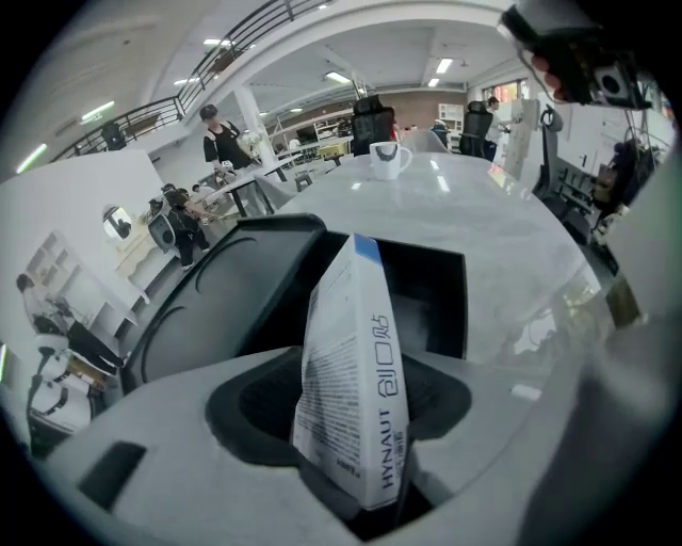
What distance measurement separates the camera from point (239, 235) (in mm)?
186

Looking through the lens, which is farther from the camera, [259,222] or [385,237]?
[385,237]

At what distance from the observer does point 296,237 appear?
149 millimetres

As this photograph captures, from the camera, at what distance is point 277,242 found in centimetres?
15.2

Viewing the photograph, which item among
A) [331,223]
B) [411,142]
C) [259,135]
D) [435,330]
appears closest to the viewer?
[435,330]

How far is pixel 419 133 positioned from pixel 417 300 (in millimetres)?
1624

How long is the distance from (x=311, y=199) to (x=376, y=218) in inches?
8.09

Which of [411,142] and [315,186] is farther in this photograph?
[411,142]

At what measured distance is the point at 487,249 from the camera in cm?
17.9

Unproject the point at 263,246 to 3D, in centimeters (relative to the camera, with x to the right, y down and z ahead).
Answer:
(-7.8, -2.3, 15.3)

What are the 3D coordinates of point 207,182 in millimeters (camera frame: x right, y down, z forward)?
(-4660, -3022, 4234)

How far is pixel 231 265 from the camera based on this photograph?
148mm

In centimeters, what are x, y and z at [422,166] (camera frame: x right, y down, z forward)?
(27.1, -34.2, 44.9)

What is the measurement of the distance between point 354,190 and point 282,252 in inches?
12.65

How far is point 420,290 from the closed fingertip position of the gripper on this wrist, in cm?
10.2

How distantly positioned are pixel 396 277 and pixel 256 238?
16.6 cm

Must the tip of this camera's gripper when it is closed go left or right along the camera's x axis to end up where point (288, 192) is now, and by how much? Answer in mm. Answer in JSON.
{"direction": "left", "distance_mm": 269}

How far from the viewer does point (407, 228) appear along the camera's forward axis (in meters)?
0.239

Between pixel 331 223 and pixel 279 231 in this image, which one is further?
pixel 331 223

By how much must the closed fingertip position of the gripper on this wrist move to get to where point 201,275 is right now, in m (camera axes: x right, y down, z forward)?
(-0.166, -0.046, 0.040)

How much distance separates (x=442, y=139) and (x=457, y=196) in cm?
252.5

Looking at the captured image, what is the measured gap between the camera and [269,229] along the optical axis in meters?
0.174

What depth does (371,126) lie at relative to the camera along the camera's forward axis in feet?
4.046

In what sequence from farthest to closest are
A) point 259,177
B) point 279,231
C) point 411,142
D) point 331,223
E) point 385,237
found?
1. point 411,142
2. point 259,177
3. point 331,223
4. point 385,237
5. point 279,231

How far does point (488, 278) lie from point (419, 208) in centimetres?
17.7

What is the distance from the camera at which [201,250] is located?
219.4 centimetres
